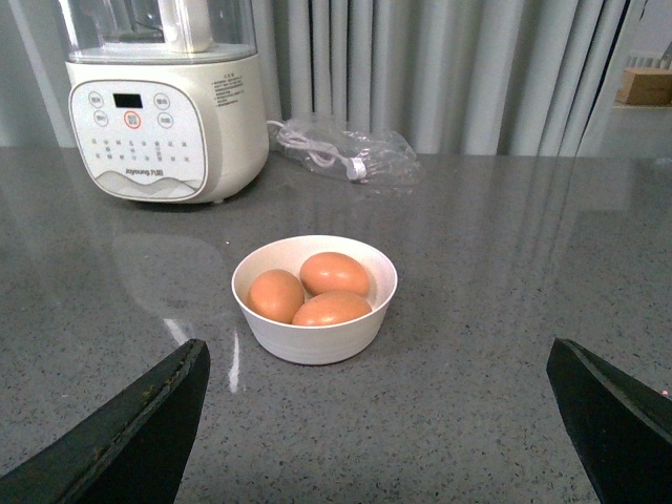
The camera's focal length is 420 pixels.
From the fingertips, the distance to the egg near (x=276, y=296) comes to twenty centimetres.
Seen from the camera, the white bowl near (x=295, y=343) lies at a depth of twenty-seven centimetres.
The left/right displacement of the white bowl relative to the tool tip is four centimetres left.
